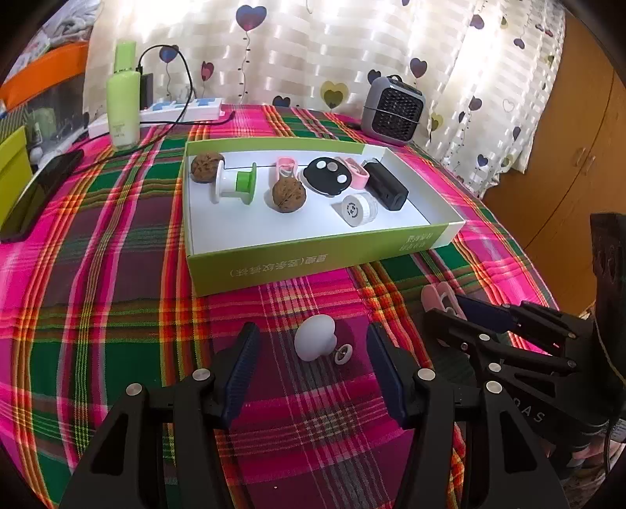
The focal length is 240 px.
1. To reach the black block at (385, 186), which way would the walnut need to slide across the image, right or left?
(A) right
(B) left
A
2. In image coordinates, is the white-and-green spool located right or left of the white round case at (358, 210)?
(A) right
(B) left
B
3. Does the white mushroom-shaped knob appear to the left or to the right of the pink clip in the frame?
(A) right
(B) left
B
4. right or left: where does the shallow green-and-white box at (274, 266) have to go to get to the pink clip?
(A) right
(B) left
A
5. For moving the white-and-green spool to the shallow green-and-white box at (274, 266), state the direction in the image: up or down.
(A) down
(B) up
A
